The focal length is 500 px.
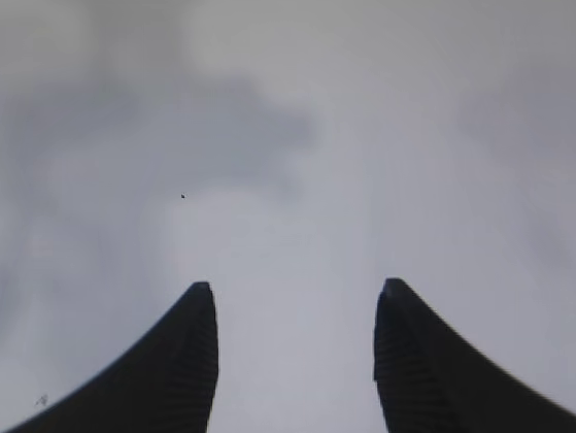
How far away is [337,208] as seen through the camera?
1.029 feet

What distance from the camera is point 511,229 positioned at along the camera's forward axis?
324mm

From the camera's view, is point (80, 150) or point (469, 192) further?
point (469, 192)

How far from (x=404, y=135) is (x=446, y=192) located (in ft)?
0.15

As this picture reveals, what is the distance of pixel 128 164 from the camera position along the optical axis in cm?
30.2

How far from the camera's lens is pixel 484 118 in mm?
324

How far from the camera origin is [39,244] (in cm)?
29.7

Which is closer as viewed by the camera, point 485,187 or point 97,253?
point 97,253

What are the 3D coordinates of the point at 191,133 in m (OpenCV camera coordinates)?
(-0.059, -0.050, 0.306)

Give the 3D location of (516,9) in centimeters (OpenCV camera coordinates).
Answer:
(15.1, -13.6, 32.6)

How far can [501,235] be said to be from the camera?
324mm

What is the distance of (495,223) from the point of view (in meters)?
0.32

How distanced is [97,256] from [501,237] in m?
0.25

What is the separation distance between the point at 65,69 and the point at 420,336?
282mm

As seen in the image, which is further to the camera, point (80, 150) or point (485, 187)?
point (485, 187)

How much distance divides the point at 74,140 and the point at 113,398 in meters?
0.26

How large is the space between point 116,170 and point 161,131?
0.04 m

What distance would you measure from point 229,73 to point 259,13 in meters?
0.04

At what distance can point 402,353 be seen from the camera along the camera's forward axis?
9.7cm

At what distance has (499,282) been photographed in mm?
323

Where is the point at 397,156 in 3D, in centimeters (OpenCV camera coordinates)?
(6.9, -3.8, 31.8)
